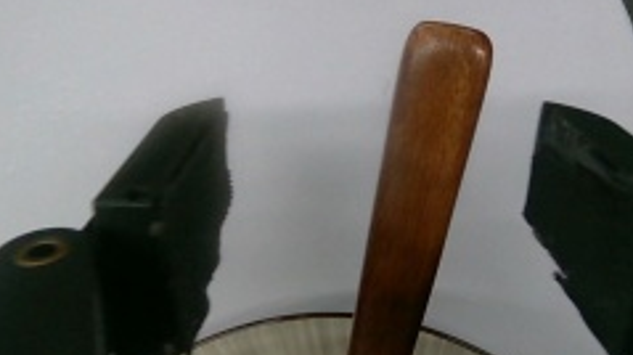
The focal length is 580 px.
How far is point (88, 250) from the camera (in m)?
0.069
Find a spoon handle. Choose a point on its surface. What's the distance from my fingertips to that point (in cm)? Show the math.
Where the fingertips would meet: at (367, 149), depth ≈ 11.2 cm
Spoon handle: at (417, 221), depth ≈ 8.7 cm
Forward = object depth - fingertip depth = 8.7 - 11.2 = -2.5 cm
Right of the fingertips ≈ 0.6 cm
Down from the fingertips ≈ 0.9 cm
Distance = √(forward² + right² + down²) = √((-2.5)² + 0.6² + 0.9²) = 2.7 cm
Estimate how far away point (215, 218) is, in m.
0.093
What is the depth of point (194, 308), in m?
0.082
